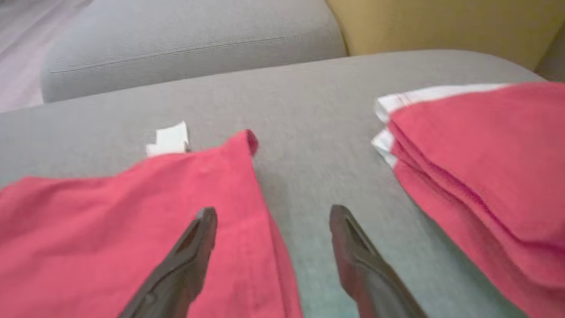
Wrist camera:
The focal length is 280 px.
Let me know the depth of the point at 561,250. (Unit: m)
Approximately 0.10 m.

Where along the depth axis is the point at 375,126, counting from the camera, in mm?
Depth: 226 mm.

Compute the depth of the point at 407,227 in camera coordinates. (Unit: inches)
Roughly 6 in from the viewpoint.

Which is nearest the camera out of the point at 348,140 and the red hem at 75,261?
Looks like the red hem at 75,261.

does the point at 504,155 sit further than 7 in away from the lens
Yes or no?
No.

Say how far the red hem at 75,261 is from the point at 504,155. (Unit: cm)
Just about 23 cm.

